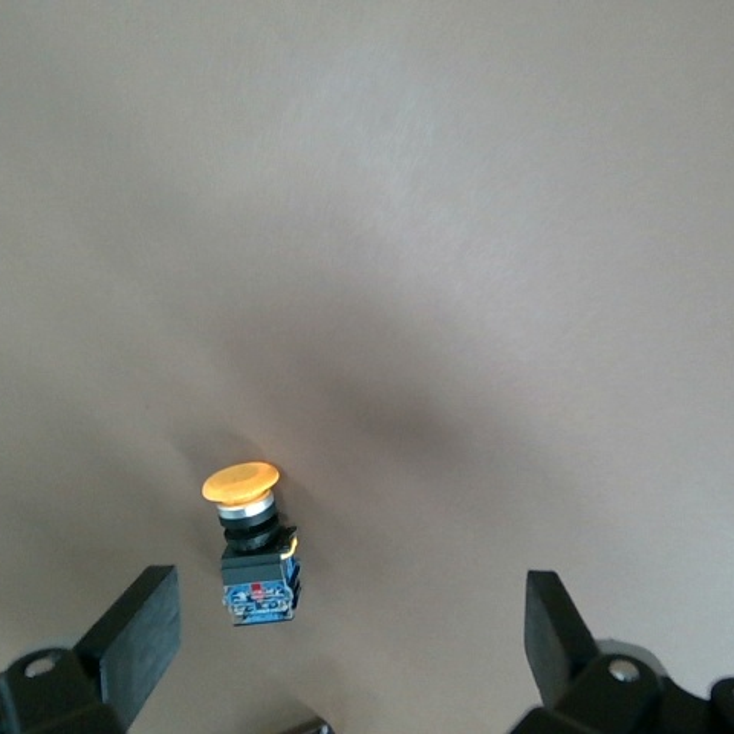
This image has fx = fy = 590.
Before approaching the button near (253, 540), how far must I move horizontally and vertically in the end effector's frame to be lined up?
left 2.4 in, down 1.8 in

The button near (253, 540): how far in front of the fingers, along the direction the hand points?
5.4 in

